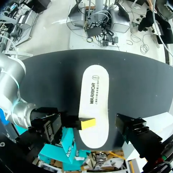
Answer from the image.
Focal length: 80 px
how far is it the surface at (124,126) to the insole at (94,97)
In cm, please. roughly 11.5cm
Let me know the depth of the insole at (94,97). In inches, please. That's 7.2in.
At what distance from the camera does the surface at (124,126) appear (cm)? Approximately 7.2cm.
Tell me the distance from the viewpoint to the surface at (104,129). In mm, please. The surface at (104,129) sits about 181mm away.
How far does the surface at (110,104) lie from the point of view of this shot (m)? It's 0.352m away.
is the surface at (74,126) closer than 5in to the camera Nope.
